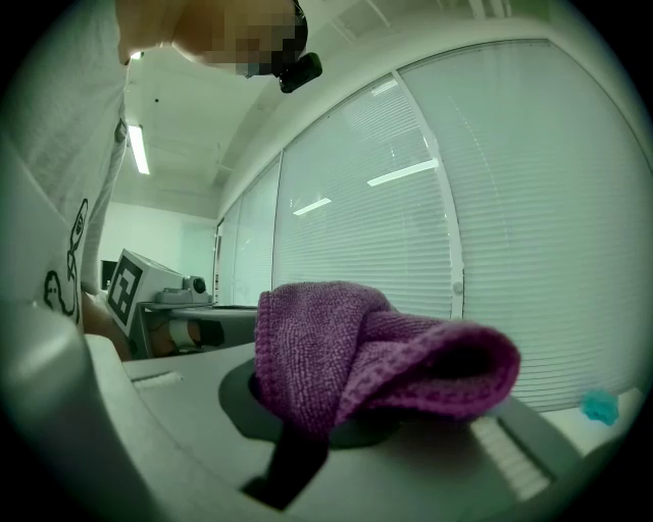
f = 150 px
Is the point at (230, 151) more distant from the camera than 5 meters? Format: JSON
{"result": false}

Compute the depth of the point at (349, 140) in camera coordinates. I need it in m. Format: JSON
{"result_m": 0.75}

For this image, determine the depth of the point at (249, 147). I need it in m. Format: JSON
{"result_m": 2.20}

